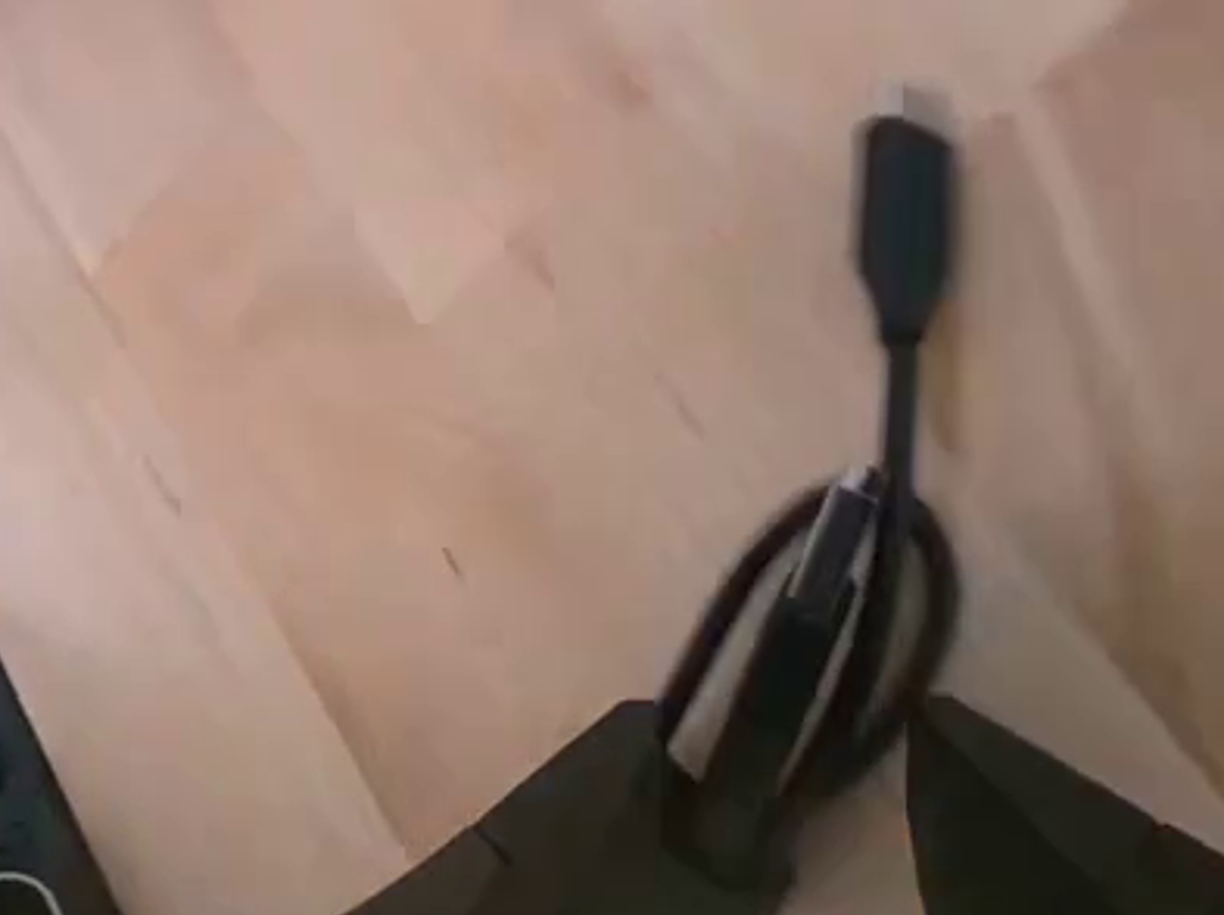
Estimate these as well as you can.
Operator: Judging by the image, how wide do you think the plug near x=901, y=141 is?
Robot: It measures about 1.1 centimeters.
Operator: Work out how far the plug near x=901, y=141 is from the camera's viewpoint.
Robot: Depth: 11.5 centimeters.
Operator: Tell me how long the plug near x=901, y=141 is, end to end.
Robot: Approximately 3.1 centimeters.
